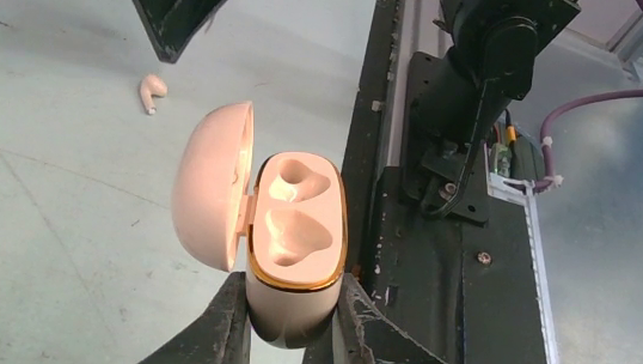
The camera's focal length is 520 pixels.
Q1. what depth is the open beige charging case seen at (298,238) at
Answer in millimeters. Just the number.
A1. 117

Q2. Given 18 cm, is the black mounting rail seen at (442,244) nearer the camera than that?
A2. no

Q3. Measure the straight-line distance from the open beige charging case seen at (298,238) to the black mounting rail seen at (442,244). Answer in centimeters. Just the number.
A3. 26.0

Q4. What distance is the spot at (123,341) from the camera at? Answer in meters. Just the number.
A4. 0.249

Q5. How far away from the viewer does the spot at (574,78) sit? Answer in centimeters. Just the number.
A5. 60.7

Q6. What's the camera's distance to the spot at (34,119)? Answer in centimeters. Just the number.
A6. 32.3

